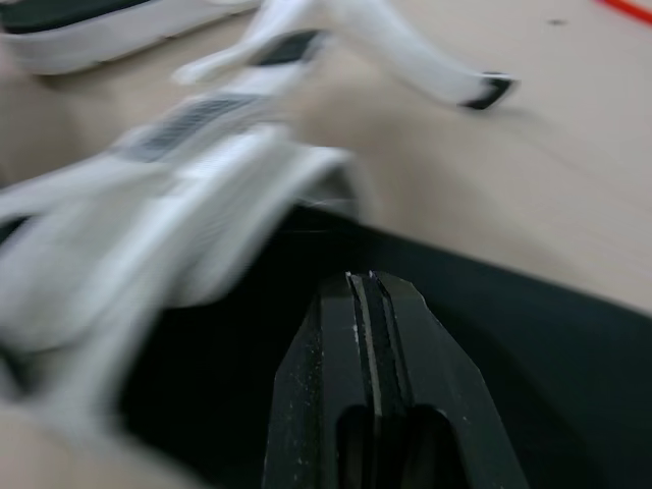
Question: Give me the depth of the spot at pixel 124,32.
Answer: Looks like 0.233 m.

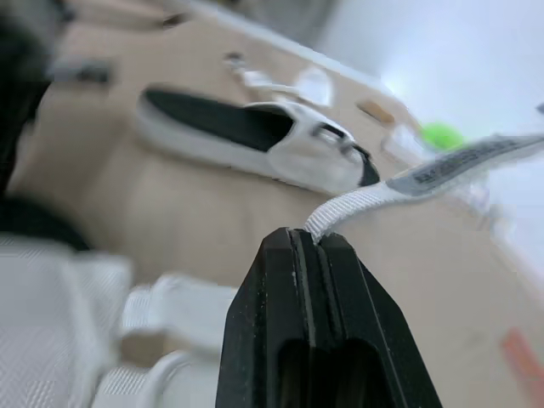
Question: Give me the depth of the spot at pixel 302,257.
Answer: Looks like 0.072 m.

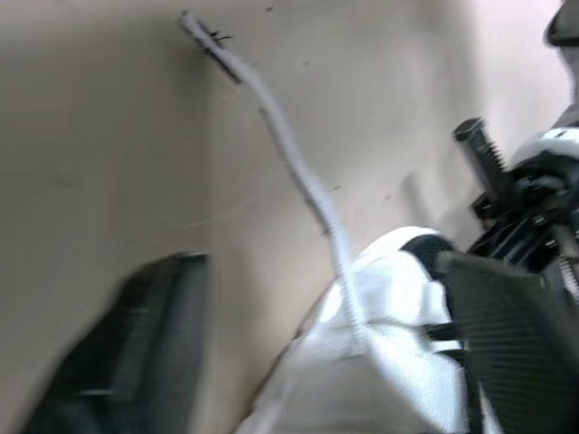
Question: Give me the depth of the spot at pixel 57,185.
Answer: Looks like 0.096 m.

